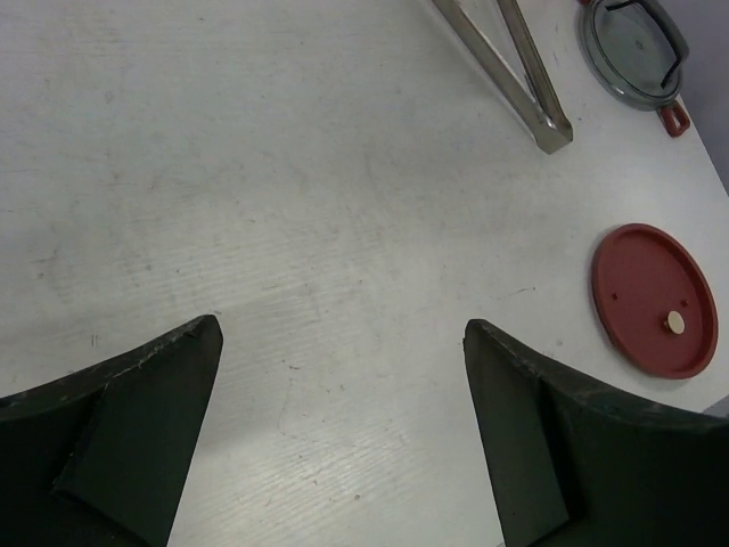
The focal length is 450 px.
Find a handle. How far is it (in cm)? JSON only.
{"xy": [677, 122], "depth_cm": 51.0}
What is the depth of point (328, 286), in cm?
30.0
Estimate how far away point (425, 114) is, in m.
0.371
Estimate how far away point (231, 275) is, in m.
0.278
